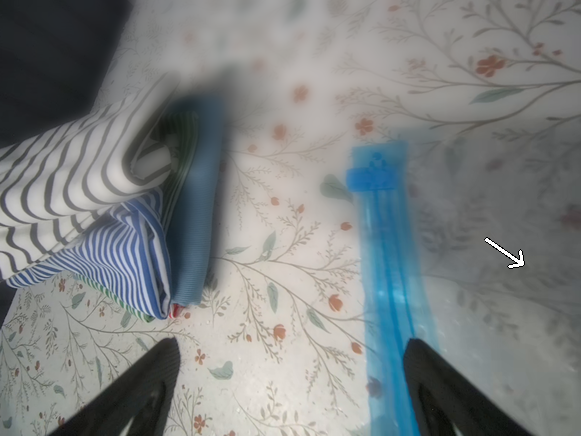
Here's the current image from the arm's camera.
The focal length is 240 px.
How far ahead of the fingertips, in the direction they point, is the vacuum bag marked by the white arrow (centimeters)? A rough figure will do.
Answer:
6
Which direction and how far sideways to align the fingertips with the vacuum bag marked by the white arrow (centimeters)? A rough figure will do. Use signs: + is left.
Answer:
-14
